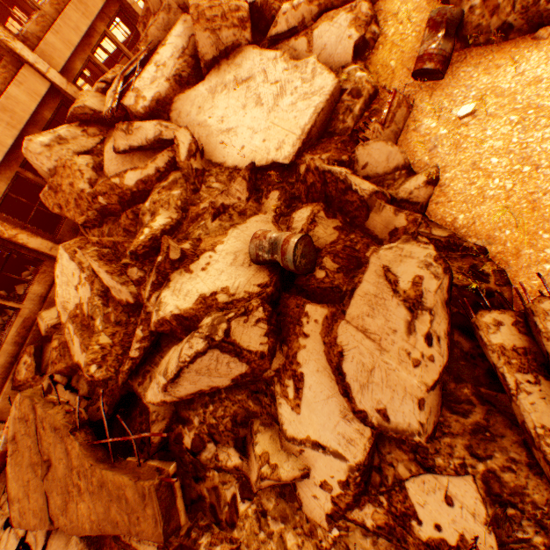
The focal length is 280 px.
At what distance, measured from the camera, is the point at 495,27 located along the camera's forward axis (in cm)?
439

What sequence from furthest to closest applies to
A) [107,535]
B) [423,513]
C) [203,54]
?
[203,54] → [107,535] → [423,513]

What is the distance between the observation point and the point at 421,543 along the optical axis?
2.64m

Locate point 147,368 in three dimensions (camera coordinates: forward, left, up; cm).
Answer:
(448, 203, -149)

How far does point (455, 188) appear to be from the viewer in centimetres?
401

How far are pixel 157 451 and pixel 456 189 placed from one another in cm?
570

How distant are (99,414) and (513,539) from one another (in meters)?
5.60

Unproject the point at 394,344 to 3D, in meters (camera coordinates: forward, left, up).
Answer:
(2.62, -1.12, -0.65)

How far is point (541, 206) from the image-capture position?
3.20 metres

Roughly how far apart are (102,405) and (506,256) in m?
5.63

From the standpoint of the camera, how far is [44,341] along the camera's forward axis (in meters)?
8.33

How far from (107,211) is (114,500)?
17.9 feet

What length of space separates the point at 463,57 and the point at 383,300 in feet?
16.6

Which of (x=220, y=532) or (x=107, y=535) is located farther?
(x=107, y=535)

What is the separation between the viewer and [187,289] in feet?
13.4

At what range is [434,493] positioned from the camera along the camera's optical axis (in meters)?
2.72

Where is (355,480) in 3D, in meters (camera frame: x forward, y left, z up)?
(2.86, -0.81, -2.08)

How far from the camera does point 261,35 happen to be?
274 inches

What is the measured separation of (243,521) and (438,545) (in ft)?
7.23

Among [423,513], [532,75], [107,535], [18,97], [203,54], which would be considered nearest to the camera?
[423,513]

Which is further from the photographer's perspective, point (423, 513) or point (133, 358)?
point (133, 358)

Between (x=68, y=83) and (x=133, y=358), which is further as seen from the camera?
(x=68, y=83)

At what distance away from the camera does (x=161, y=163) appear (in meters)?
6.09
